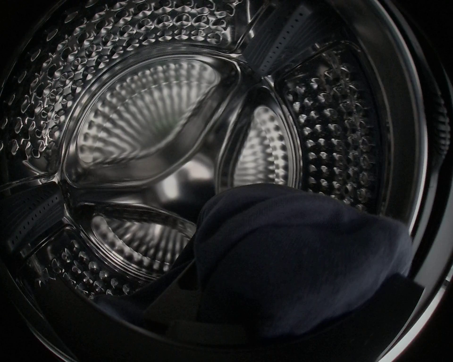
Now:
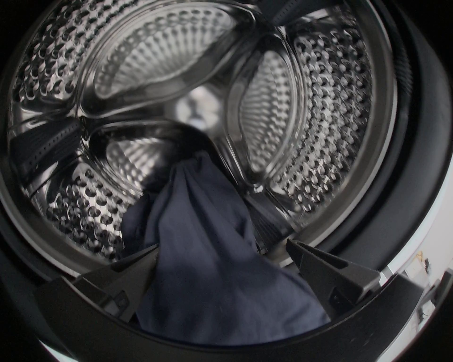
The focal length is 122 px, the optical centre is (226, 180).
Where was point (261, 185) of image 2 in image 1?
hidden
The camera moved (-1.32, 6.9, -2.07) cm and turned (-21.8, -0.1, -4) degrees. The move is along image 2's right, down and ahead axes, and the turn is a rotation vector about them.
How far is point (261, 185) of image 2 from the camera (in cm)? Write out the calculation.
In image 1: hidden, so can't triangulate
Estimated depth ≈ 34.1 cm
